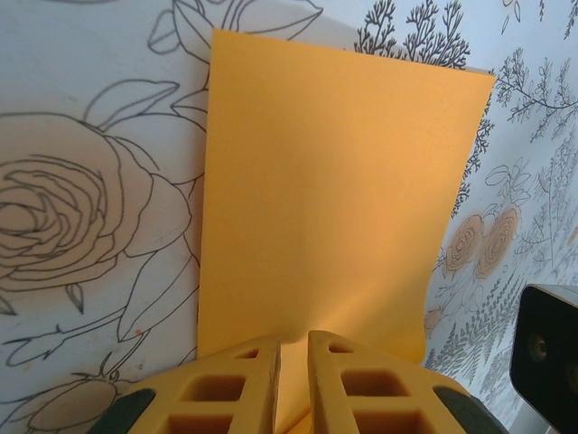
What's the distance from my viewpoint to the spot at (187, 284)?
a: 13.0 cm b: 47.2 cm c: 24.8 cm d: 6.9 cm
d
What's the distance from my viewpoint to the spot at (558, 302)?
a: 11.5 cm b: 6.0 cm c: 42.5 cm d: 22.1 cm
a
What's the distance from my viewpoint to the spot at (374, 289)?
a: 17.5 cm b: 27.4 cm c: 43.0 cm d: 11.2 cm
d
What's the distance from my viewpoint to the spot at (349, 156)?
a: 25.5 cm b: 8.2 cm c: 14.4 cm
b
